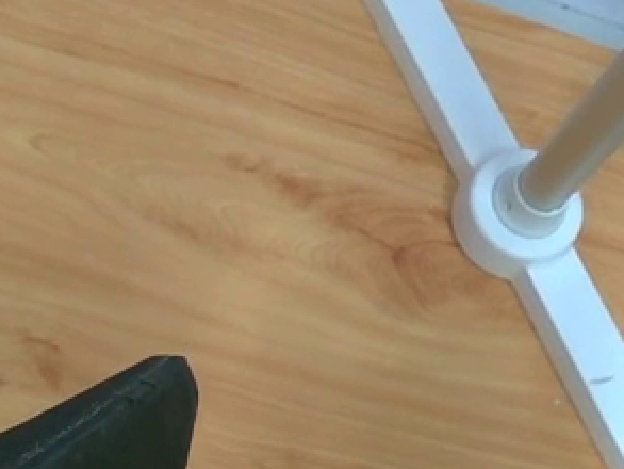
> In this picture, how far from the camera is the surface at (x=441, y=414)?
Roughly 40.7cm from the viewpoint.
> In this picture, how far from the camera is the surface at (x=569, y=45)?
Roughly 48.8cm from the viewpoint.
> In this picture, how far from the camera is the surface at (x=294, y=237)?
Roughly 42.6cm from the viewpoint.
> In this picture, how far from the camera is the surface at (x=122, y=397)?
Roughly 12.8cm from the viewpoint.
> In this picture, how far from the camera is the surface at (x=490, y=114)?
Roughly 44.2cm from the viewpoint.
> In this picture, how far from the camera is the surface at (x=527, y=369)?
Roughly 42.1cm from the viewpoint.
